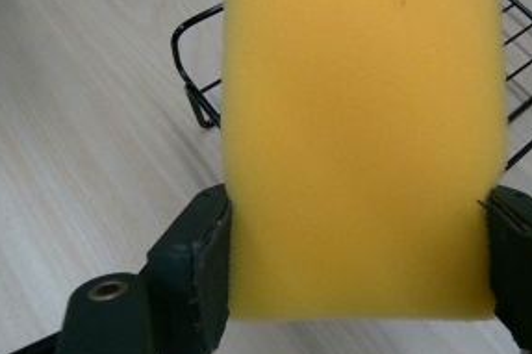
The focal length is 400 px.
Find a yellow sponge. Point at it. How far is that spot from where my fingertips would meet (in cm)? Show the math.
Where the fingertips would meet: pixel (355, 208), depth ≈ 11.2 cm
Yellow sponge: pixel (364, 78), depth ≈ 9.4 cm
Forward = object depth - fingertip depth = 9.4 - 11.2 = -1.8 cm
Right of the fingertips ≈ 0.1 cm
Down from the fingertips ≈ -3.1 cm
Straight-line distance = sqrt(forward^2 + right^2 + down^2) = sqrt((-1.8)^2 + 0.1^2 + (-3.1)^2) = 3.6 cm
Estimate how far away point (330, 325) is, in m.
0.196
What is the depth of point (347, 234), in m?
0.092
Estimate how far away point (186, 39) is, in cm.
25.2
